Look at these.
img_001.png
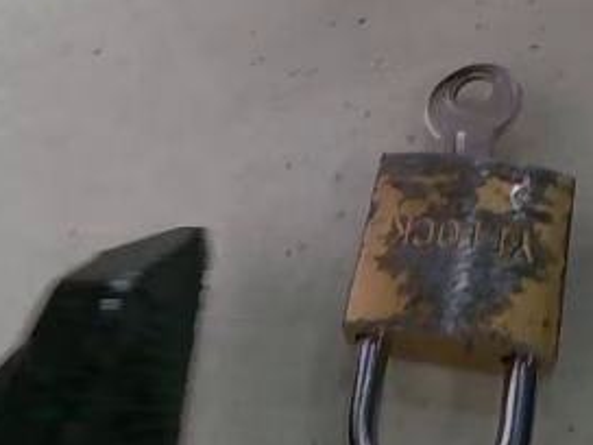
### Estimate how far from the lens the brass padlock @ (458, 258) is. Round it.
9 centimeters

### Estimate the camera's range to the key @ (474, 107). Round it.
11 centimeters

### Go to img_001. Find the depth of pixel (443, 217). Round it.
9 centimeters

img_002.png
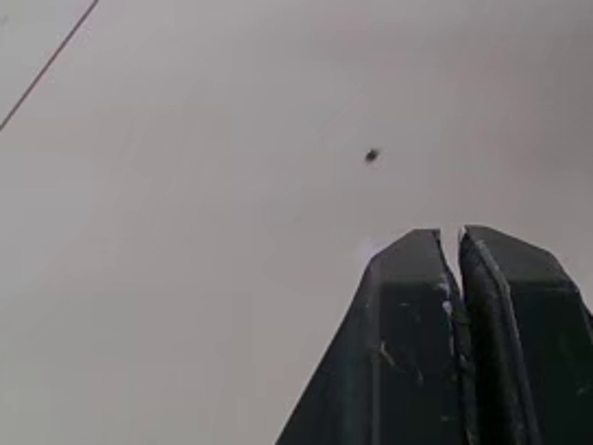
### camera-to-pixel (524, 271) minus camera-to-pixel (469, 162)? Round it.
-11 centimeters

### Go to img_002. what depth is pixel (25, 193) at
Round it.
20 centimeters

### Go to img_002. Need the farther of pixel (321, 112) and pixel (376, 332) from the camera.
pixel (321, 112)

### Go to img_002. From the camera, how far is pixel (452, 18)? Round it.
21 centimeters

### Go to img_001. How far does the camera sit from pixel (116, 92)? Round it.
12 centimeters

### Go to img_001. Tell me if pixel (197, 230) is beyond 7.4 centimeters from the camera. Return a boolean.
true

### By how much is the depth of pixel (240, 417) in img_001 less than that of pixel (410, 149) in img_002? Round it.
9 centimeters

